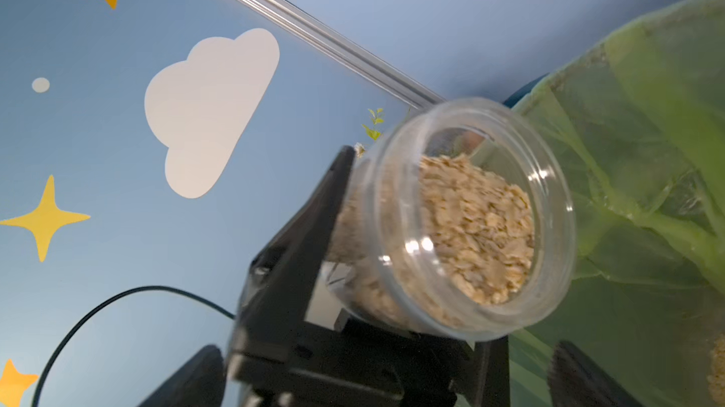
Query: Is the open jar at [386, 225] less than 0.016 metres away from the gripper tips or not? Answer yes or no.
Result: No
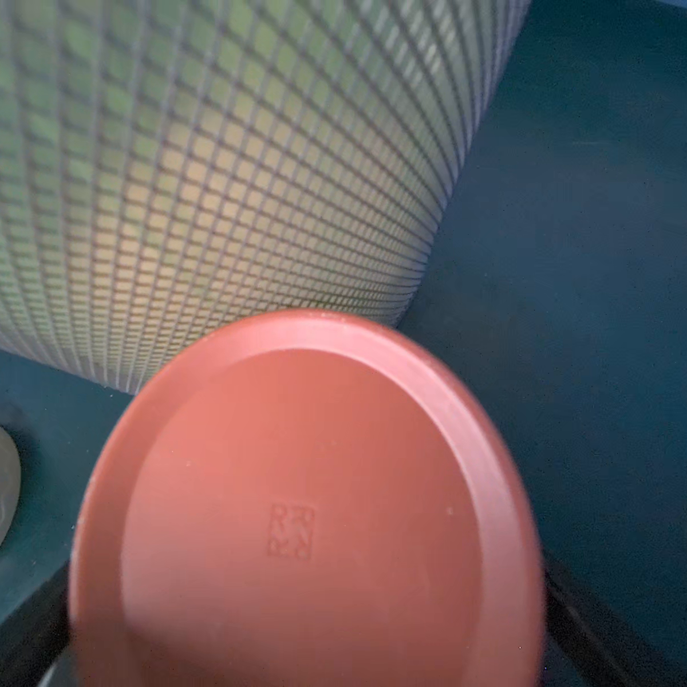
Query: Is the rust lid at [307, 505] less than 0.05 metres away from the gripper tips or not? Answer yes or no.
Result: Yes
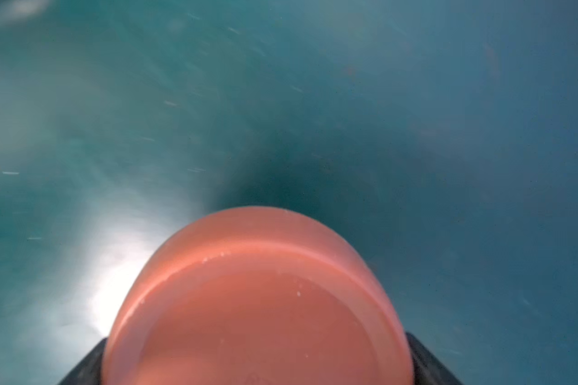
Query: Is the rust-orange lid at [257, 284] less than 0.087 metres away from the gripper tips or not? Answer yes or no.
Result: Yes
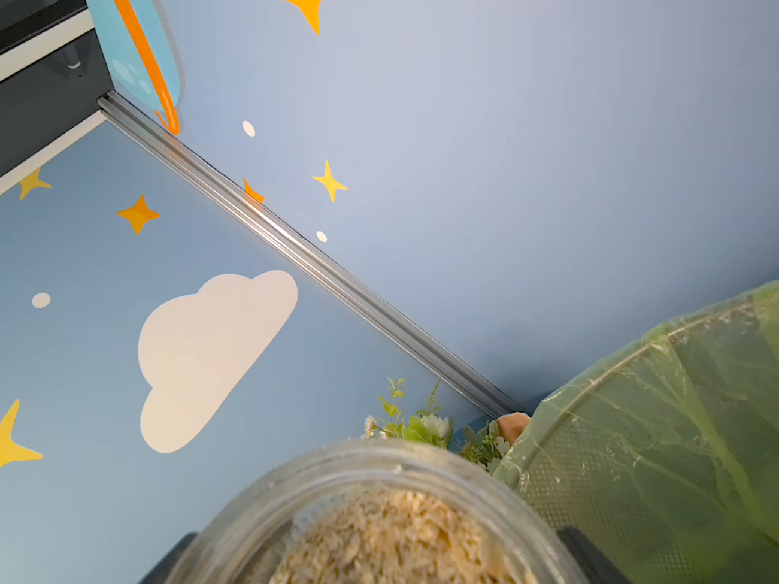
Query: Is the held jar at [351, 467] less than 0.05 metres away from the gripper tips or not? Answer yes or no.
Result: Yes
